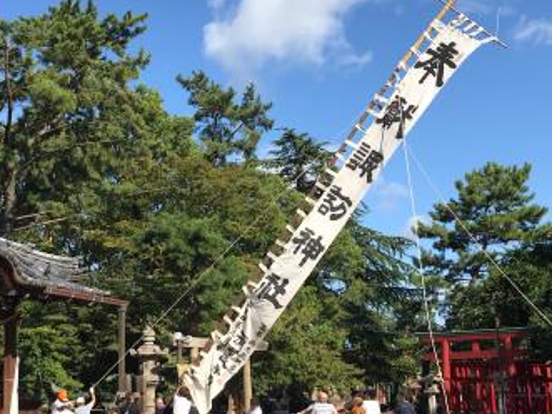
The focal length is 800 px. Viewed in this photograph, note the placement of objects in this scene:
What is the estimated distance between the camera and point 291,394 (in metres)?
32.2

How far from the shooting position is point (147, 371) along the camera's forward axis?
15.8 metres

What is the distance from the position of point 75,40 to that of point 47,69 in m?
1.67

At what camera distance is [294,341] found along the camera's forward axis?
24125 mm

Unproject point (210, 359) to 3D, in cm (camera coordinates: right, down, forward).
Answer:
(-106, 248, 1301)

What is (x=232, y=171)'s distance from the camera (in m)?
27.1

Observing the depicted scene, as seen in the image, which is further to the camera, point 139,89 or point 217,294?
point 139,89

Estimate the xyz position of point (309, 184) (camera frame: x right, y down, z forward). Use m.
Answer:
(1.53, -1.04, 37.50)

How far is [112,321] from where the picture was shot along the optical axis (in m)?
26.4

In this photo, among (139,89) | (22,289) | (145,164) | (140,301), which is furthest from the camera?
(139,89)

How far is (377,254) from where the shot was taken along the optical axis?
3528 cm

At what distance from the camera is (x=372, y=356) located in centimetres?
3295

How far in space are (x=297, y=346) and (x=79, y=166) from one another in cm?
1310

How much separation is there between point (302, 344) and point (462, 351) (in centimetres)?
529

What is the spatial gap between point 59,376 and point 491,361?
1308 centimetres

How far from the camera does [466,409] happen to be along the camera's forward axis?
1957 cm

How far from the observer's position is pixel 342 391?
26.5 metres

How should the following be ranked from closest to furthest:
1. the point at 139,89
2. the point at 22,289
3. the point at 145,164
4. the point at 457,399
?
1. the point at 22,289
2. the point at 457,399
3. the point at 145,164
4. the point at 139,89

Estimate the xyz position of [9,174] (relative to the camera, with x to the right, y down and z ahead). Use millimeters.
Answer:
(-10582, -1286, 31558)

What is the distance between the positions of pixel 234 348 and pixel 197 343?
5.16 ft

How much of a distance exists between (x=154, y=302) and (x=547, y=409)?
11175 millimetres

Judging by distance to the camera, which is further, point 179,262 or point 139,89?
point 139,89
